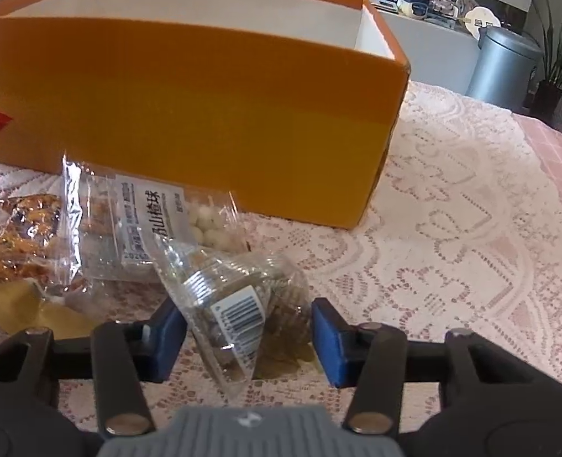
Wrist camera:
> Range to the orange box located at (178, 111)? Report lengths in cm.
Approximately 22.4 cm.
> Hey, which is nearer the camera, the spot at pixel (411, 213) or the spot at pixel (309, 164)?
the spot at pixel (309, 164)
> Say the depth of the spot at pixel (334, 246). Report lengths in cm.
About 26.1 cm from the camera.
